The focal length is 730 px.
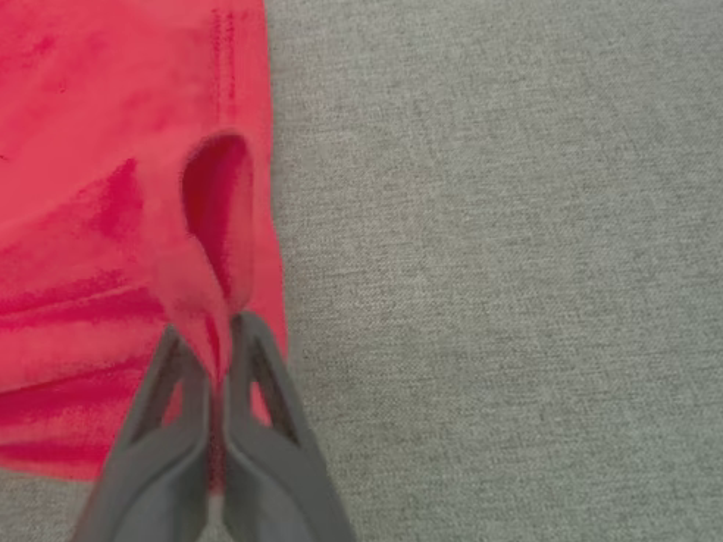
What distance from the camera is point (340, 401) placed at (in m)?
0.196

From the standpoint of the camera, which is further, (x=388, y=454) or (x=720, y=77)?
(x=720, y=77)

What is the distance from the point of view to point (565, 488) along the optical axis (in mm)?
189

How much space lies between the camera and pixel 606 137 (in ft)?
0.795

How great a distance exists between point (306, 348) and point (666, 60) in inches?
6.21

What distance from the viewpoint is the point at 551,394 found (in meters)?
0.200

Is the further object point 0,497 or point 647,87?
point 647,87

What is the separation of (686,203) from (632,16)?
81 mm

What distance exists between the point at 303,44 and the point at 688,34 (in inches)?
5.13

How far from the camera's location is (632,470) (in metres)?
0.191

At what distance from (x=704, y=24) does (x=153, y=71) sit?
0.190 meters

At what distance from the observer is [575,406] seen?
19.9 centimetres

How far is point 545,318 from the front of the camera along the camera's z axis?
0.210m

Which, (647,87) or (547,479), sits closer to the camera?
(547,479)

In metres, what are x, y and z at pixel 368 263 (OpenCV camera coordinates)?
(0.001, -0.002, 0.216)

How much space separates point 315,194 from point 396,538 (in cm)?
10.0

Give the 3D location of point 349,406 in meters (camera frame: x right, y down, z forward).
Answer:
(-0.004, 0.035, 0.196)

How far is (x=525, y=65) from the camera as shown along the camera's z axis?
0.259 m

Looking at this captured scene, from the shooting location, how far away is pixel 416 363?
0.202 meters

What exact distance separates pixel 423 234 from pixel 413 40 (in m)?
0.084

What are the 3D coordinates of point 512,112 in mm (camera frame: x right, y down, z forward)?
(48, -52, 247)
